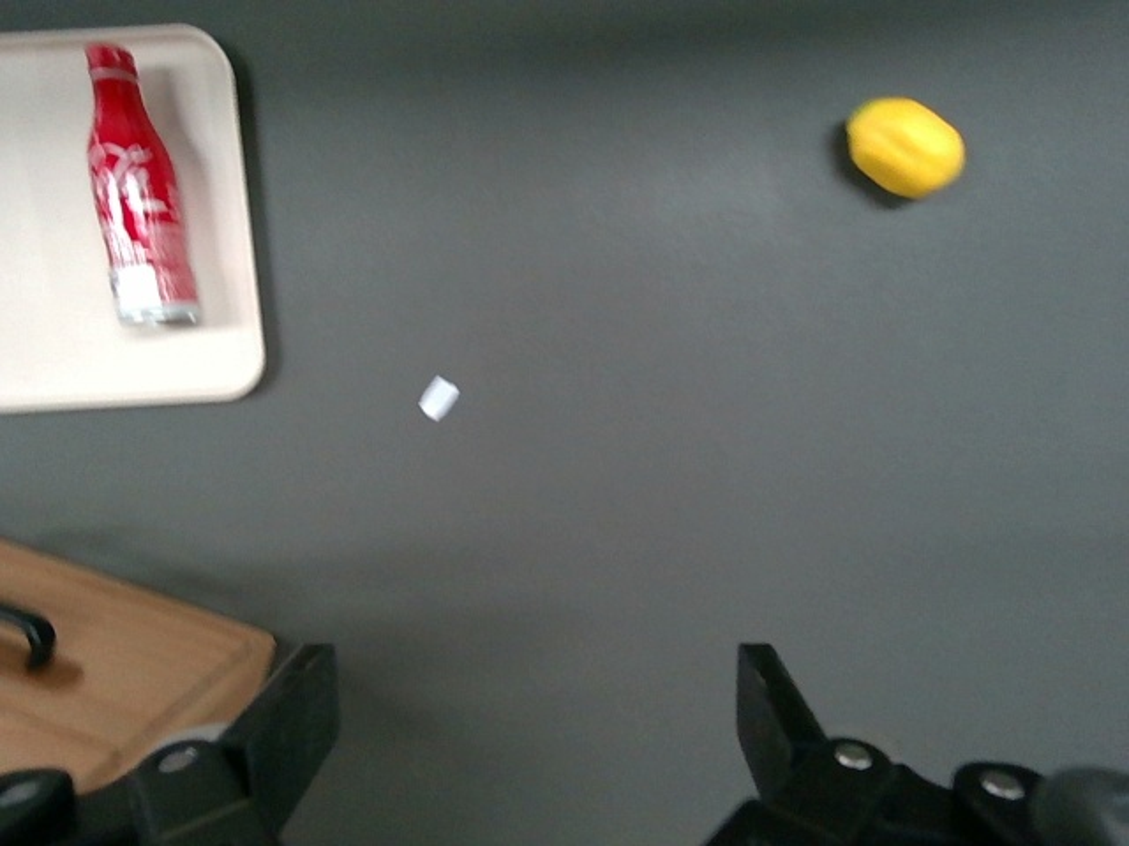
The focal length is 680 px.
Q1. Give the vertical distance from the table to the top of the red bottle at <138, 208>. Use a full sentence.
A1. Measured up from the table, the highest point of the red bottle at <138, 208> is at 4.7cm.

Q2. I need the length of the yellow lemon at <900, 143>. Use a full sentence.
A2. The physical length of the yellow lemon at <900, 143> comes to roughly 8.4cm.

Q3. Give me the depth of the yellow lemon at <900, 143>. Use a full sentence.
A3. From the lens, the yellow lemon at <900, 143> is about 46.7cm away.

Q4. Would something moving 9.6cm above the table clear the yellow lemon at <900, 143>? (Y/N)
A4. Y

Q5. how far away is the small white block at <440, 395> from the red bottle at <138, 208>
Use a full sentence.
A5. Going straight from the red bottle at <138, 208> to the small white block at <440, 395> covers 24.5cm.

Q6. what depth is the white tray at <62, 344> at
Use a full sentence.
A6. Judging by eye, the white tray at <62, 344> is 52.2cm from the camera.

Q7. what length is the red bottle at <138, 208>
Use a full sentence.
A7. In the real world, the longest dimension of the red bottle at <138, 208> is about 19.0cm.

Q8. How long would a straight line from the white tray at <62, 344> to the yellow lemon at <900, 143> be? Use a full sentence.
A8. The distance of the white tray at <62, 344> from the yellow lemon at <900, 143> is about 63.9cm.

